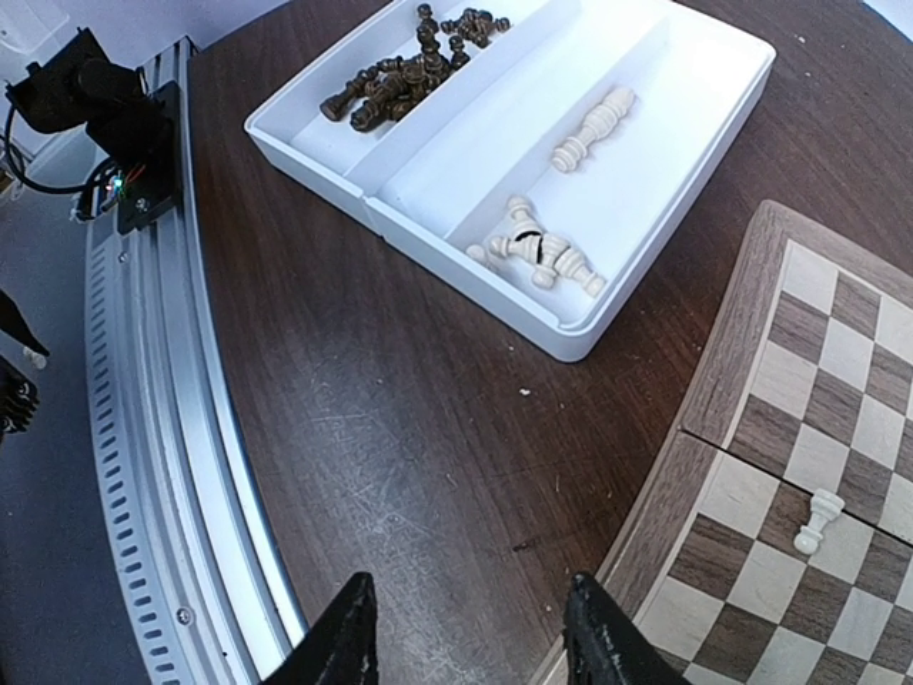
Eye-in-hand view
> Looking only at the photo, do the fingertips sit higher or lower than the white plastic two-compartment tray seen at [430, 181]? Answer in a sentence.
The fingertips are lower in the photo.
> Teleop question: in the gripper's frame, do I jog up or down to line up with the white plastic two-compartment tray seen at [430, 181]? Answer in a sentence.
For pointing at the white plastic two-compartment tray seen at [430, 181], the required vertical shift in the end effector's frame is up.
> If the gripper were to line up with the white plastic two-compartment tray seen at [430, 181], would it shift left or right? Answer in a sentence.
To bring the tool in line with the white plastic two-compartment tray seen at [430, 181], nudge it left.
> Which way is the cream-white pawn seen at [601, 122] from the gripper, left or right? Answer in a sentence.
To line up with the cream-white pawn seen at [601, 122], the gripper must shift right.
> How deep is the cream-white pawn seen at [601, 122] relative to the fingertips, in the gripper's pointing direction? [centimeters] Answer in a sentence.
Depth-wise, along the approach, the cream-white pawn seen at [601, 122] lies in front of the fingers by 23.8 cm.
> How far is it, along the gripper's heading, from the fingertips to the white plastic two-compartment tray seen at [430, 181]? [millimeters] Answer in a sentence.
Moving straight along its axis, the tool tip reaches the level of the white plastic two-compartment tray seen at [430, 181] after 242 mm.
